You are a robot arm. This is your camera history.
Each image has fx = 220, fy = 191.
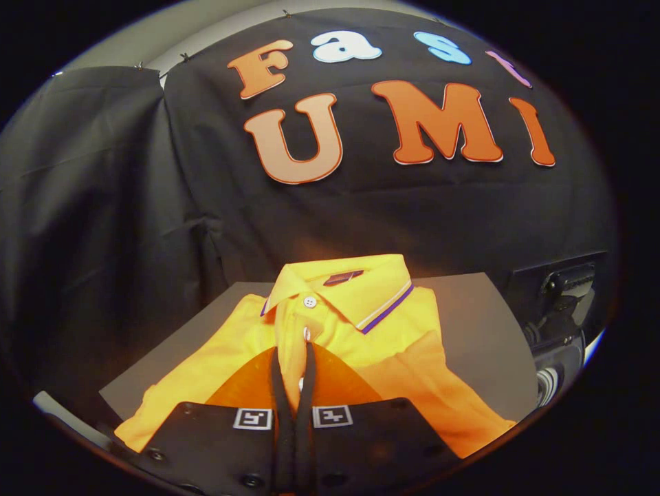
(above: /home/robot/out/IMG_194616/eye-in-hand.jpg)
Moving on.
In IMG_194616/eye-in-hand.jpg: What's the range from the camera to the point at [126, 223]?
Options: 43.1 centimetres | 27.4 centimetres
43.1 centimetres
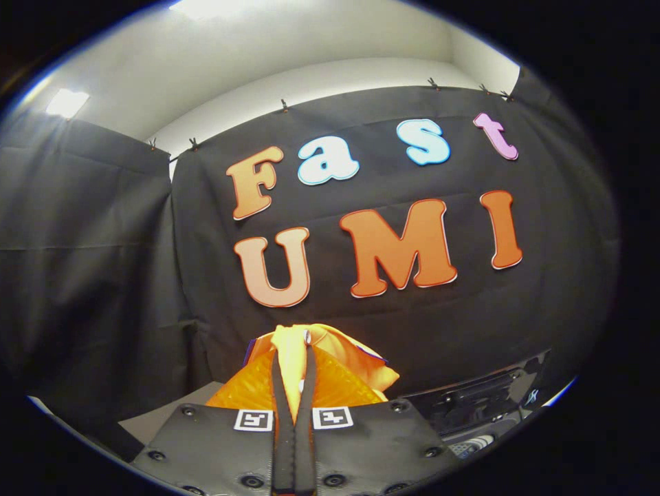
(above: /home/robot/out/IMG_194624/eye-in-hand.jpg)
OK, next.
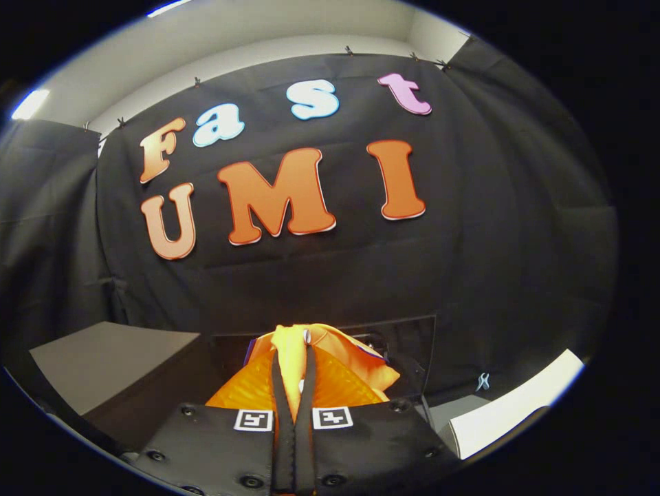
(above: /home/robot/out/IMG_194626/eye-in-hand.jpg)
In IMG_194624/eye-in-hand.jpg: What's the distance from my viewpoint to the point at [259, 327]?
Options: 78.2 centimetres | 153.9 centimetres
78.2 centimetres
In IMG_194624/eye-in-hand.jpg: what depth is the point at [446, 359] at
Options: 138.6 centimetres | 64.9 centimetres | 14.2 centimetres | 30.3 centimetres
64.9 centimetres
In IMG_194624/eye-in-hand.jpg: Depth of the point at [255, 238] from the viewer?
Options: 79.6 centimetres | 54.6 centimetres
79.6 centimetres
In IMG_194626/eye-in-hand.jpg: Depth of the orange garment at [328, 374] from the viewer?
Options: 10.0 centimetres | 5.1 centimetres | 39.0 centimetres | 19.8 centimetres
10.0 centimetres
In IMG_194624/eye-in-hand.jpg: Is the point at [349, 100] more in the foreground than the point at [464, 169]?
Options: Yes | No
No
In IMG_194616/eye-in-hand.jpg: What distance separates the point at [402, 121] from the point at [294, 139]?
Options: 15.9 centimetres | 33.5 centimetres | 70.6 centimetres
33.5 centimetres
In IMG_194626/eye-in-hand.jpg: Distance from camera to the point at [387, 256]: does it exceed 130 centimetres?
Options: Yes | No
No
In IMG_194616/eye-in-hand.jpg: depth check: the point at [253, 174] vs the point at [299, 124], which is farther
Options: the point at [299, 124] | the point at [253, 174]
the point at [253, 174]
